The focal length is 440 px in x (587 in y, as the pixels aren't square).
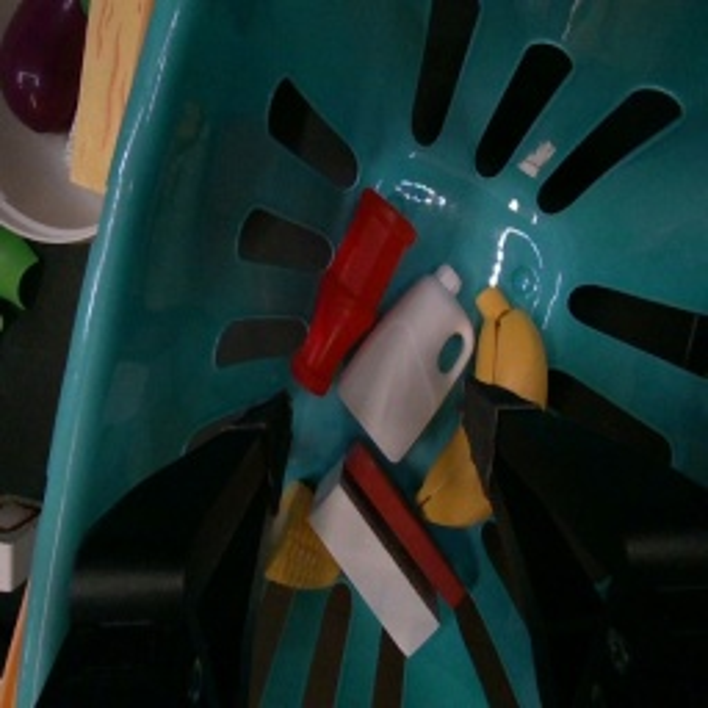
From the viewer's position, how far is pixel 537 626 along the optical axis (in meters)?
0.103

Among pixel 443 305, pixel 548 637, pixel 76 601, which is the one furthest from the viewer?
pixel 443 305

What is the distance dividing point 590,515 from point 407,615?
0.511 feet

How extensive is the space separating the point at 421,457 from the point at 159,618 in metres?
0.180

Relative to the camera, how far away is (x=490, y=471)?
126 mm

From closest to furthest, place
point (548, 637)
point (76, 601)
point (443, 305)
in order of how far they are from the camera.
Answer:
point (76, 601) < point (548, 637) < point (443, 305)

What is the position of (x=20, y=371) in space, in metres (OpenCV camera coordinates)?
(-0.191, 0.007, 0.247)

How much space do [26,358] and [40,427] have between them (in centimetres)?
3.2

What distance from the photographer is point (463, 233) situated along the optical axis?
21.7cm

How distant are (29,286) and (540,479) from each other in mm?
276

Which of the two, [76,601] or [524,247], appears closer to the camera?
[76,601]

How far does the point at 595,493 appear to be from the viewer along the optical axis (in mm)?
78

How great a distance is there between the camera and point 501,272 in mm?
216

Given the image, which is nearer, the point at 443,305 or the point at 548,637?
the point at 548,637

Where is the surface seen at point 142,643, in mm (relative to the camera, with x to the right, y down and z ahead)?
(-34, 35, 69)

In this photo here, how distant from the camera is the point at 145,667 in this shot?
0.219 feet

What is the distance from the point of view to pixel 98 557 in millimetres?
72

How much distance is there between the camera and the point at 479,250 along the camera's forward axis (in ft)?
0.712

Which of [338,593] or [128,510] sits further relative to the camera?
[338,593]

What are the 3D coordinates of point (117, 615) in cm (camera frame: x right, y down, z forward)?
(-3.9, 3.2, 7.0)

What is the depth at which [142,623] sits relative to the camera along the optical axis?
0.070m
